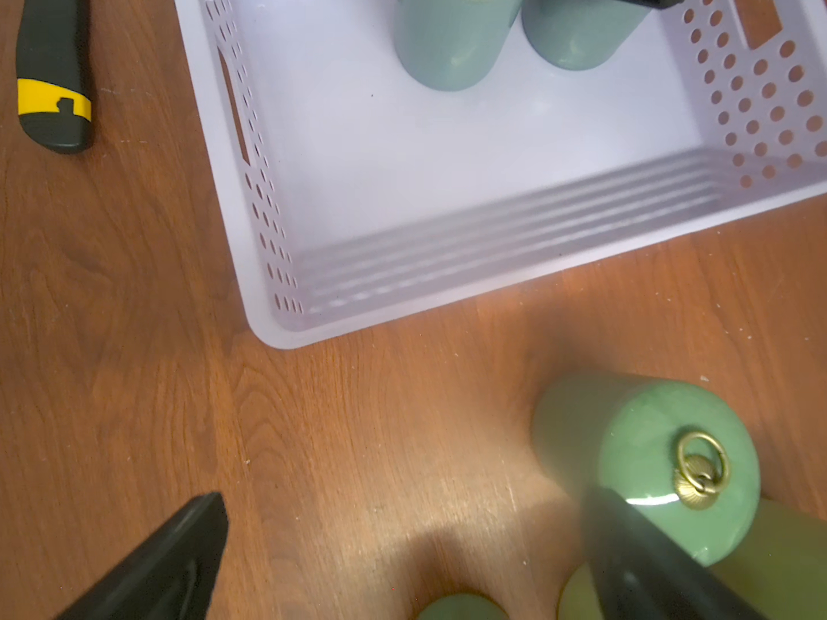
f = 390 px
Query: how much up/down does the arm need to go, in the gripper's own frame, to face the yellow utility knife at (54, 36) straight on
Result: 10.9 centimetres up in the tool frame.
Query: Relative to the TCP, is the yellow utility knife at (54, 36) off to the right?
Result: Nope.
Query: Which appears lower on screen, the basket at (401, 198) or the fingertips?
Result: The fingertips are lower in the picture.
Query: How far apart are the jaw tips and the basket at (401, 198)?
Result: 20.3 centimetres in a straight line.
